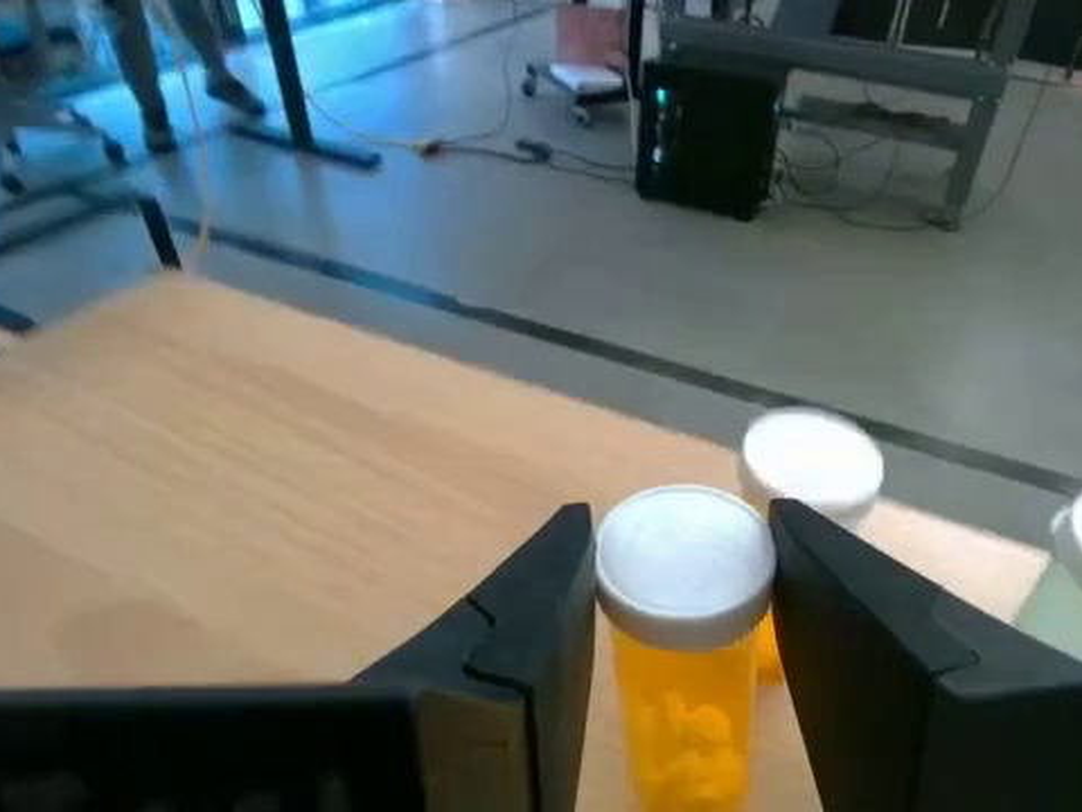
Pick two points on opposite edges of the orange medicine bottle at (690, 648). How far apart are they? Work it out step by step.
True span ~ 2.0 cm
Edge pixels: (614, 648), (756, 648)
Span in pixels = 756 - 614 = 142 px
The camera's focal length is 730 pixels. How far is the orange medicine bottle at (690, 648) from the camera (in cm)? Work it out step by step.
Depth = focal length * true span / span in pixels = 730 * 2.0 / 142 = 10.3 cm
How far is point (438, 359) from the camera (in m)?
0.254
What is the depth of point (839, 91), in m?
2.838
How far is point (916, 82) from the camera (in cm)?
245.8
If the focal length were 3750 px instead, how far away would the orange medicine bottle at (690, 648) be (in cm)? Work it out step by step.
Depth = focal length * true span / span in pixels = 3750 * 2.0 / 142 = 52.8 cm
